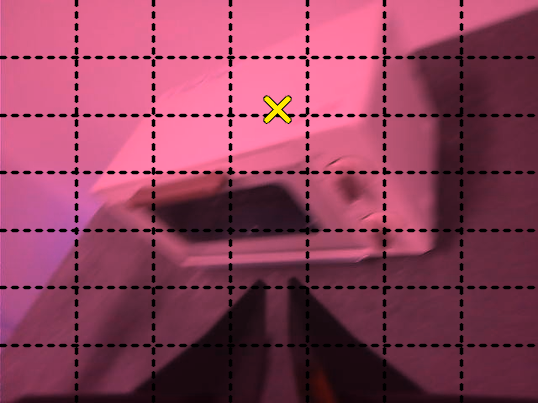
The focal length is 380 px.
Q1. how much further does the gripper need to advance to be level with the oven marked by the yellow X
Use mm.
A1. 248 millimetres.

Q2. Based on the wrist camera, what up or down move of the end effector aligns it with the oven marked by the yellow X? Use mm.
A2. Up 24 millimetres.

